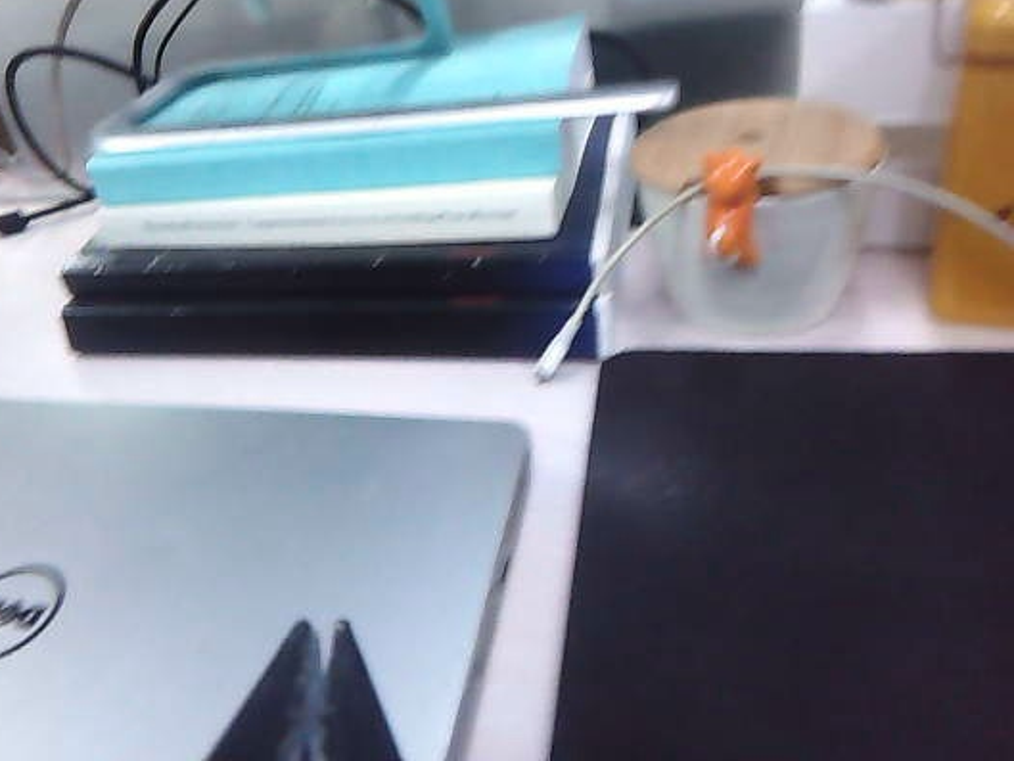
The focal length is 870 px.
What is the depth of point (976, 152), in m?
0.346
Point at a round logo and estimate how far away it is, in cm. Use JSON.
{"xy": [10, 608], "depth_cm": 30.0}
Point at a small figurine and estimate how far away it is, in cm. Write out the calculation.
Location: (731, 171)
Edge pixels: (732, 148), (732, 261)
Apparent size = 261 - 148 = 113 px
Real size ≈ 4.6 cm
Depth = focal length × real size / apparent size = 870 × 4.6 / 113 = 35.4 cm
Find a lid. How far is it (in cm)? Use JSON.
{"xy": [777, 129], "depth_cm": 39.0}
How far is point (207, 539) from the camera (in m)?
0.316
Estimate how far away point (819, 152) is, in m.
0.365
